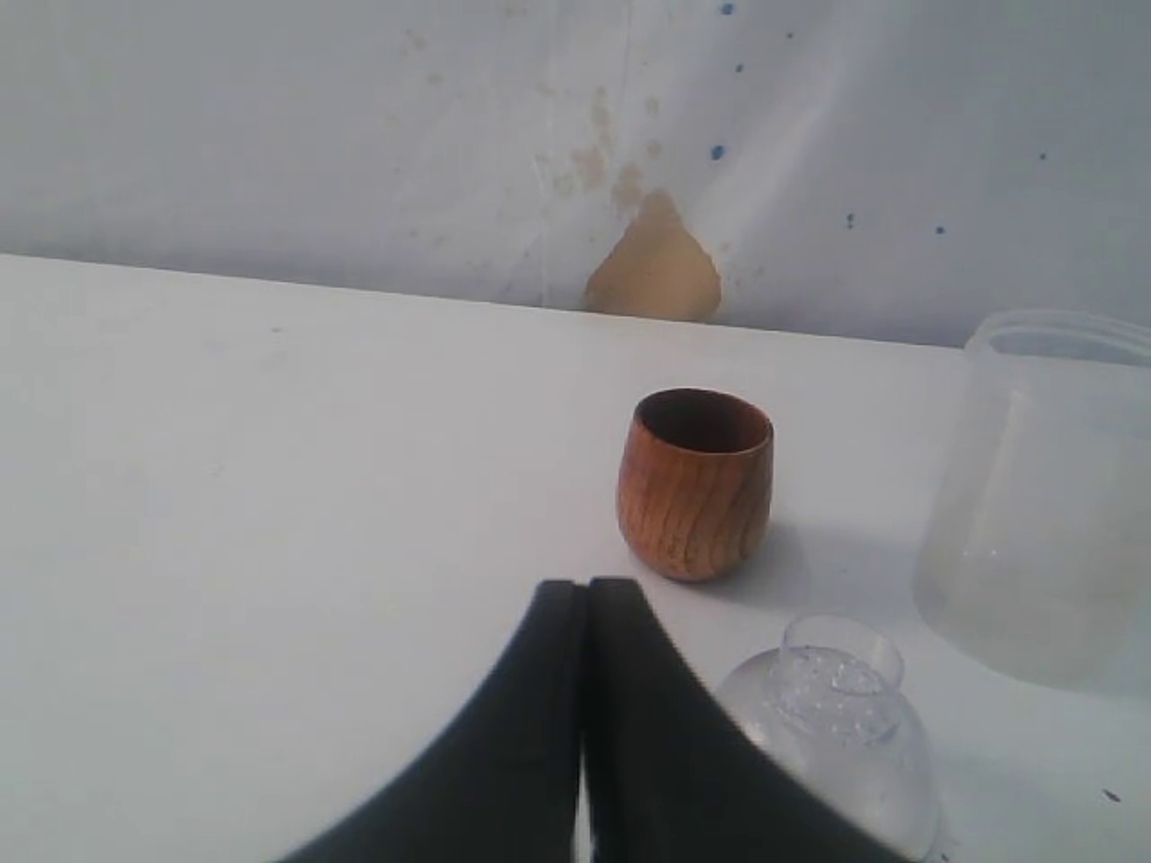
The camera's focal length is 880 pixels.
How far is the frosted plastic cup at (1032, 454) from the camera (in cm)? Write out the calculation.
Physical size ≈ 16.1 cm
Endpoints: (1032, 311), (1032, 682)
Size in pixels = 682 - 311 = 371 px
Distance = focal length · physical size / size in pixels = 880 · 16.1 / 371 = 38.2 cm
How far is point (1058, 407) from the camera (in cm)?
33.9
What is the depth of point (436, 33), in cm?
68.8
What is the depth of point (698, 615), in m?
0.410
